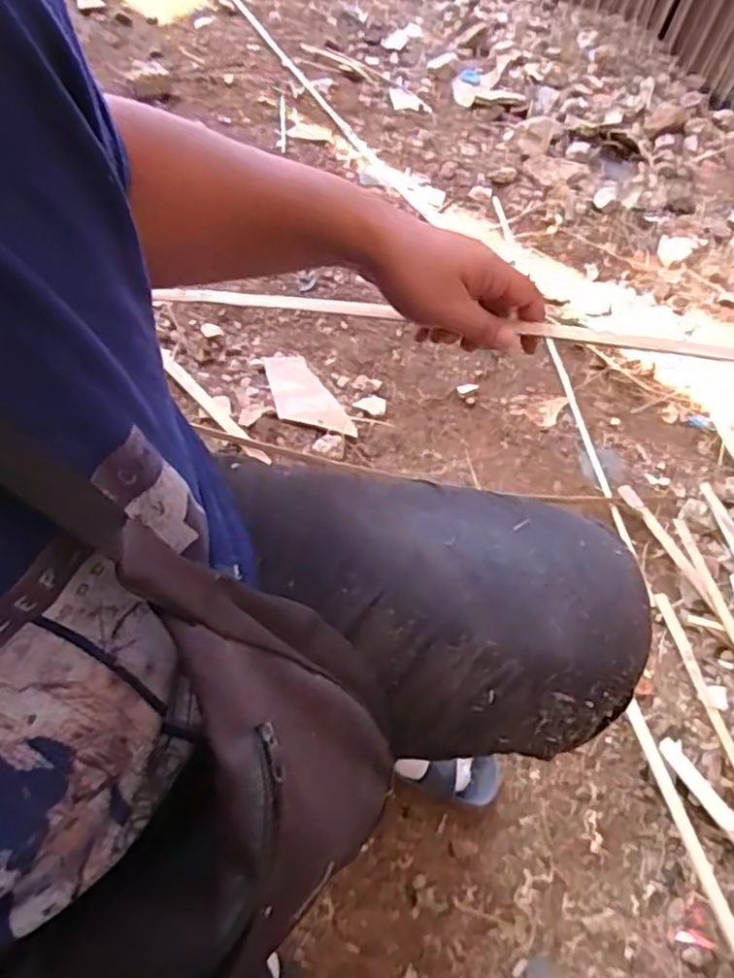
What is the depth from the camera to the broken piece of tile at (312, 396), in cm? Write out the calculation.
Opposite edges: (276, 355), (343, 435)
True span parallel to the image plane ≈ 15.8 cm
Apparent span = sqrt((343 - 276)^2 + (435 - 355)^2) = 104 px
Focal length ≈ 660 px
Distance from the camera = focal length * true span / apparent span = 660 * 15.8 / 104 = 100.3 cm
